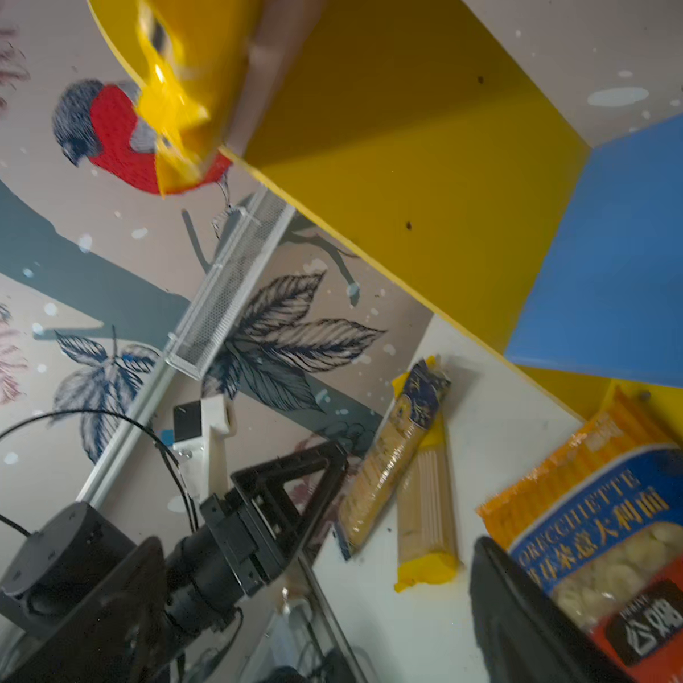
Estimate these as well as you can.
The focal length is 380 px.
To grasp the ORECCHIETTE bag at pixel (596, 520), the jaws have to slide right.
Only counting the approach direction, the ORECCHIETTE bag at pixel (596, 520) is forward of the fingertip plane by 137 millimetres.
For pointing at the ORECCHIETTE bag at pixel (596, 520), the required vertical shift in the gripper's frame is down.
